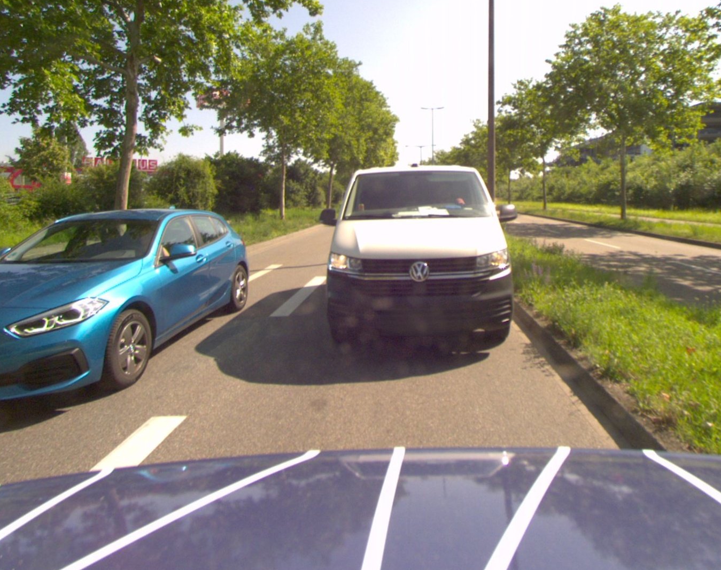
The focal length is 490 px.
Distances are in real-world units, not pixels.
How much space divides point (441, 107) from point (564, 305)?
43.0 metres

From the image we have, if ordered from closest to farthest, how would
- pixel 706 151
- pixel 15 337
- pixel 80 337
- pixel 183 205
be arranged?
pixel 15 337 → pixel 80 337 → pixel 183 205 → pixel 706 151

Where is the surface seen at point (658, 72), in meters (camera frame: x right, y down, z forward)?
(14.98, -10.52, 21.87)

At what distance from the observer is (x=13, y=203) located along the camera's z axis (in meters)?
18.1

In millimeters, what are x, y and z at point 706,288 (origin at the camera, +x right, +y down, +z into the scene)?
(6365, 71, 8559)

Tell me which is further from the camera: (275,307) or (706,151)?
(706,151)

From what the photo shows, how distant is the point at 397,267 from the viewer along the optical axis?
4411 millimetres

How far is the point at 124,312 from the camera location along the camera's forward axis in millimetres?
4313

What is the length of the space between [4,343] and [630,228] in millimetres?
22013

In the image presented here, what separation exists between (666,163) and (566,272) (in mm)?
45025

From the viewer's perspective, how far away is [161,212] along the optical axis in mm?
27507

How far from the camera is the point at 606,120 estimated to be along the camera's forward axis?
2476 cm

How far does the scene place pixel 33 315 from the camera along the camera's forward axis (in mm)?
3903

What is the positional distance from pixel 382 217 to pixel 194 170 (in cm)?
2647

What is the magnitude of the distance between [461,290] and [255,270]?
26.9 ft

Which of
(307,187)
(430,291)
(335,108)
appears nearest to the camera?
(430,291)

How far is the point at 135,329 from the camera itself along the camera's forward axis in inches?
181

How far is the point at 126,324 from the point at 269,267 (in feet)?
25.4

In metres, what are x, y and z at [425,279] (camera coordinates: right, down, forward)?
(0.57, -0.06, 4.14)

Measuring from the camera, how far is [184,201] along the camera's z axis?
2963 centimetres

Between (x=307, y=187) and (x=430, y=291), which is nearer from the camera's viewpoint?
(x=430, y=291)

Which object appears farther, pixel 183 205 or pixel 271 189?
pixel 271 189

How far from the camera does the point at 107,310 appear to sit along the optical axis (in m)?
4.12
